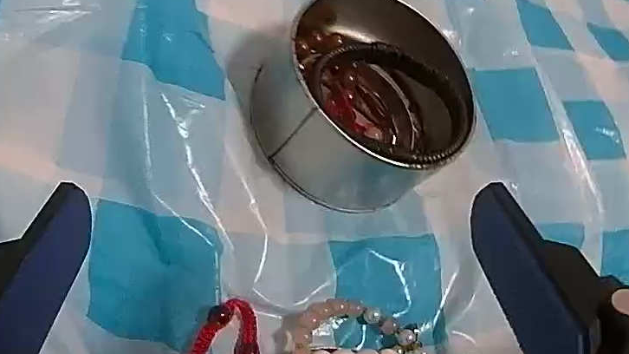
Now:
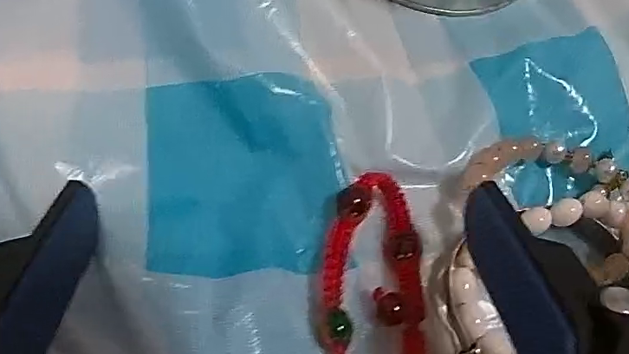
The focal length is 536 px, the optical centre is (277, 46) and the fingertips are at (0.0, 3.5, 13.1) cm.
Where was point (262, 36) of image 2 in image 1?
[189, 188]
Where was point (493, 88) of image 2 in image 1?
[340, 263]
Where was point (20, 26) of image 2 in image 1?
[19, 122]
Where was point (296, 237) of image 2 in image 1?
[177, 327]
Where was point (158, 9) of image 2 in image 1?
[121, 145]
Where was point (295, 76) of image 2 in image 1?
[204, 222]
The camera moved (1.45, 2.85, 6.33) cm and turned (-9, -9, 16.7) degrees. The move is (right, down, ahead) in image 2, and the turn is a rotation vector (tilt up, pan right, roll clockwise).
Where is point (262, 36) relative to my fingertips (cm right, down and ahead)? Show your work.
In image 1: (189, 188)
Lens distortion: too large to triangulate
Depth by eye ~ 14.7 cm
Right of the camera = (x - centre x) * depth / focal length = (262 - 277) * 14.7 / 536 = -0.4 cm
Down from the camera = (y - centre y) * depth / focal length = (36 - 46) * 14.7 / 536 = -0.3 cm
From the fingertips = (right, down, depth) - fingertips = (-0.4, -0.3, 14.7) - (0.0, 3.5, 13.1) = (-0.4, -3.8, 1.6) cm
Between the fingers? no
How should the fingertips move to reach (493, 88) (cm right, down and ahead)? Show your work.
In image 1: (340, 263)
Lens distortion: too large to triangulate
Depth by eye ~ 15.5 cm
Right of the camera ~ 6.7 cm
Down from the camera ~ 1.3 cm
From the fingertips = (right, down, depth) - fingertips = (6.7, 1.3, 15.5) - (0.0, 3.5, 13.1) = (6.7, -2.2, 2.4) cm
Between the fingers? no
